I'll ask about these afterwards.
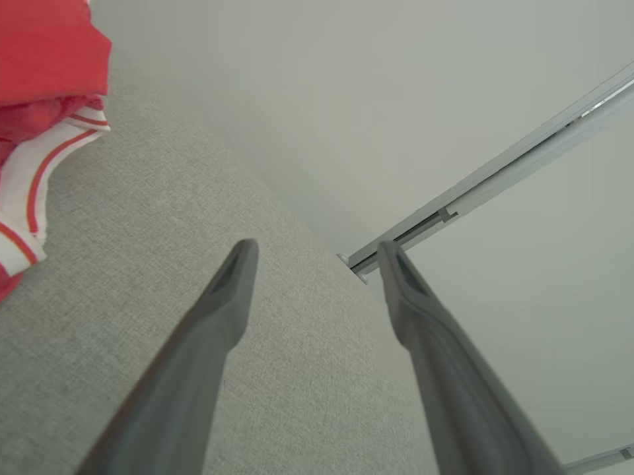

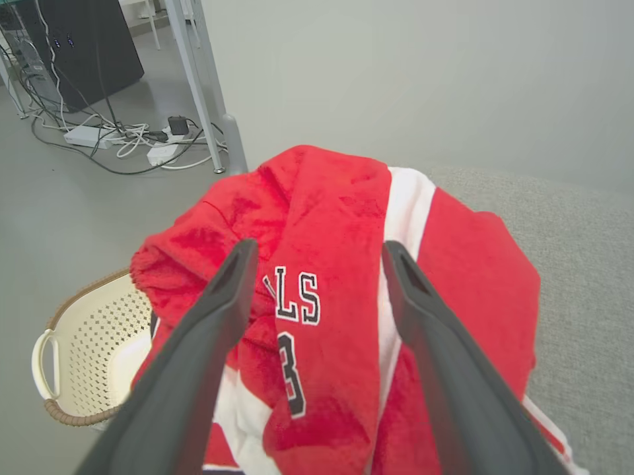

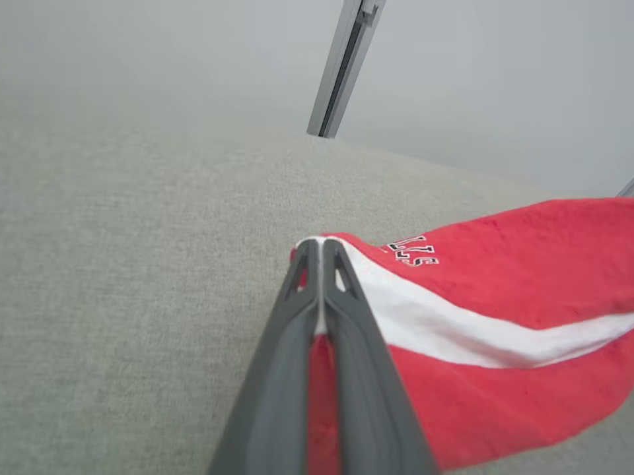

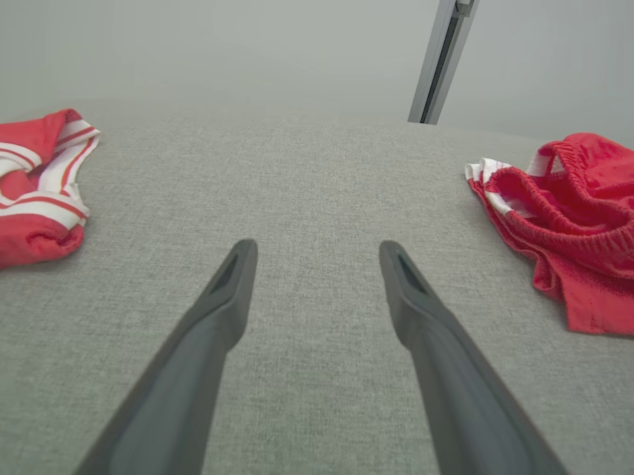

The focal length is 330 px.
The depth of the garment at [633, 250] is 16 centimeters.
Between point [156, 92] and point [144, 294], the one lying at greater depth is point [156, 92].
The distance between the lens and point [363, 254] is 21 centimeters.
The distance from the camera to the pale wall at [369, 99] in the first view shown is 61 centimeters.
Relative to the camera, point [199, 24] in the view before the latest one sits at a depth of 54 centimeters.
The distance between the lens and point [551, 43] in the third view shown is 65 centimeters.
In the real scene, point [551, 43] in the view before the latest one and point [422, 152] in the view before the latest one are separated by 35 centimeters, point to point.
